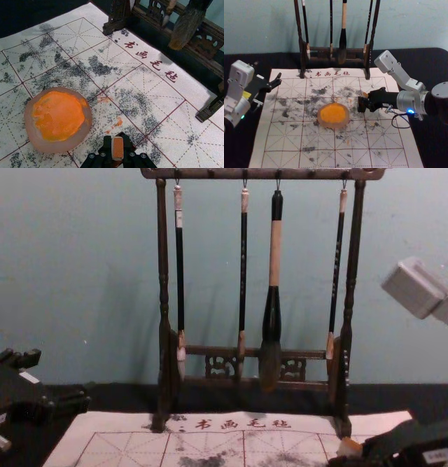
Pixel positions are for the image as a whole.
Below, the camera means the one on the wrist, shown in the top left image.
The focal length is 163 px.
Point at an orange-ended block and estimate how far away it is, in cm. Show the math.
Pixel: (118, 148)
Endpoints: (117, 136), (117, 160)
Span in pixels = 160 - 136 = 24 px
Real span ≈ 1.8 cm
Distance = focal length * real span / span in pixels = 163 * 1.8 / 24 = 12.2 cm
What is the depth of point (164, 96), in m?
0.271
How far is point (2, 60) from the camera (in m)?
0.304
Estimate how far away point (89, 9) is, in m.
0.412
